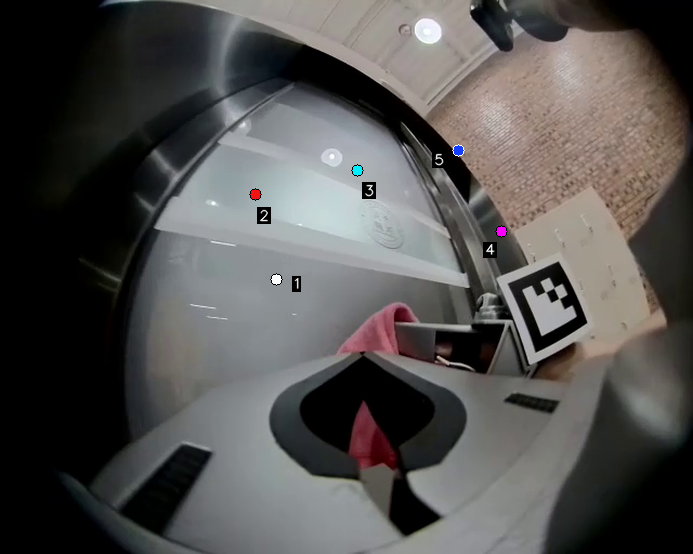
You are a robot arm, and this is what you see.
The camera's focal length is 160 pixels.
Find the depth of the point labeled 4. 107.0cm or so.
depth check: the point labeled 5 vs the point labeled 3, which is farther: Probably the point labeled 5.
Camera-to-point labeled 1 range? 19.0cm or so.
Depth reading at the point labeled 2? 20.9cm, roughly.
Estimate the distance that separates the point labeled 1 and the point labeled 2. Roughly 14.0cm in a straight line.
